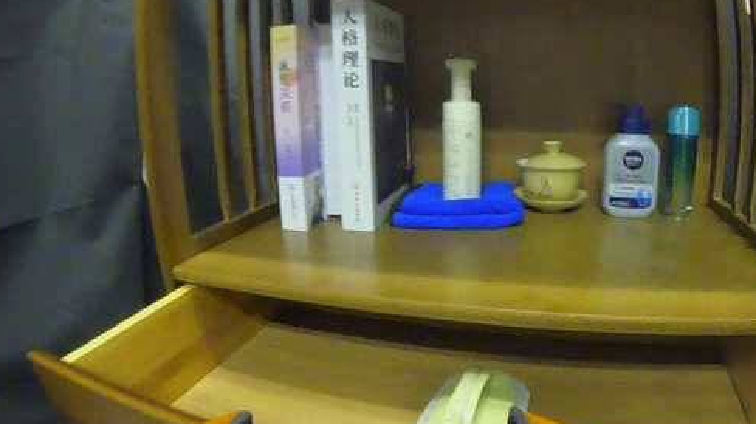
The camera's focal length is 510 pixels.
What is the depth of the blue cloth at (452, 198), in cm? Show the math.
Real span ≈ 11.9 cm
Endpoints: (402, 198), (518, 198)
Span in pixels = 518 - 402 = 116 px
Distance = focal length · real span / span in pixels = 510 · 11.9 / 116 = 52.3 cm
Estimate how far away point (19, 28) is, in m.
0.679
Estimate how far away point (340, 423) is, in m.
0.366
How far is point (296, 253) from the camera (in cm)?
44.5
